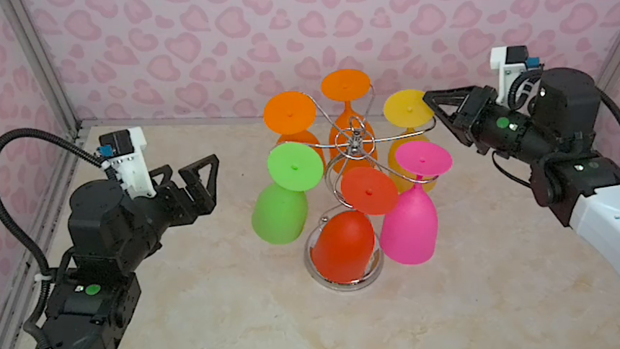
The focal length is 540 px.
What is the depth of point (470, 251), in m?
1.017
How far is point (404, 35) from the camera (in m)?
1.099
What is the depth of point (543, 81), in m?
0.622
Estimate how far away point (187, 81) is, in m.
1.175
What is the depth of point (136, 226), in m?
0.649
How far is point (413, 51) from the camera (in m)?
1.136
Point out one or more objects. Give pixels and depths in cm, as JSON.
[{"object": "green plastic wine glass", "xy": [294, 169], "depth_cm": 71.2}]
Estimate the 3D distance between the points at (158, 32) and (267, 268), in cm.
51.8
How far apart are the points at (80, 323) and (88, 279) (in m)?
0.077
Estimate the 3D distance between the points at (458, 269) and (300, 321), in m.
0.306
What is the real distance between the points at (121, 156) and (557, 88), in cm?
51.6
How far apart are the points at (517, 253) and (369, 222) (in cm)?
42.1
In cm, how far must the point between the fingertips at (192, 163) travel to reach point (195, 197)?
9.7
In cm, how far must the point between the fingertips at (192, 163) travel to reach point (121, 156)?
13.3
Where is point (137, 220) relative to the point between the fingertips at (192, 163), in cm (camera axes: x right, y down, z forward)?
-4.2, 7.0, -12.0
